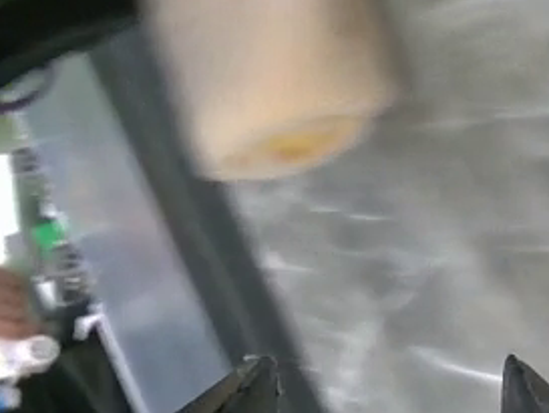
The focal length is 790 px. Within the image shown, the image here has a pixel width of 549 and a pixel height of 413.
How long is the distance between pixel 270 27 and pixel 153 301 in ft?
1.414

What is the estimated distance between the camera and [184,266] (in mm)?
503

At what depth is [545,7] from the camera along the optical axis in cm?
17.1

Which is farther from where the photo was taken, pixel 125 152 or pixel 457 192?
pixel 125 152

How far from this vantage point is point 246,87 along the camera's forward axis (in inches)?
8.88

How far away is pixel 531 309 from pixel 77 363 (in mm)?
1038

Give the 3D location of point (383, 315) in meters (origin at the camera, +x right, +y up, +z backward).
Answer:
(0.040, -0.040, -0.287)

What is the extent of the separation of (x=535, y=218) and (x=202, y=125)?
9.9 centimetres

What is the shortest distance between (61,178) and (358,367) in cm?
55.5

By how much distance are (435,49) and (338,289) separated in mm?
129

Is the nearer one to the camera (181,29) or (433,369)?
(181,29)

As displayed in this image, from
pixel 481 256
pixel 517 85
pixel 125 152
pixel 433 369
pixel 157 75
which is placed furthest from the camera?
pixel 125 152

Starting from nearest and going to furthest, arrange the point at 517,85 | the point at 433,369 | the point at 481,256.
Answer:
the point at 517,85 < the point at 481,256 < the point at 433,369

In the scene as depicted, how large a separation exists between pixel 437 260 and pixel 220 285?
221 millimetres

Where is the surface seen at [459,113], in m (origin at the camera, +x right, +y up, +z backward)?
(0.050, 0.025, -0.210)

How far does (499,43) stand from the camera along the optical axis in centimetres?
18.8

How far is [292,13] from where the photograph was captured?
220 mm

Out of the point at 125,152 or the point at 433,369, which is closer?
the point at 433,369

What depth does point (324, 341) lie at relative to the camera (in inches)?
13.69

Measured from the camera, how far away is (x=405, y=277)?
26.4cm

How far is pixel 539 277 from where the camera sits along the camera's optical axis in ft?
0.652

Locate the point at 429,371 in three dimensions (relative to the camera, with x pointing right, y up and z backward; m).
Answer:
(0.054, -0.057, -0.269)

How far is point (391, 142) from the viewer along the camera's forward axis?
0.247 m
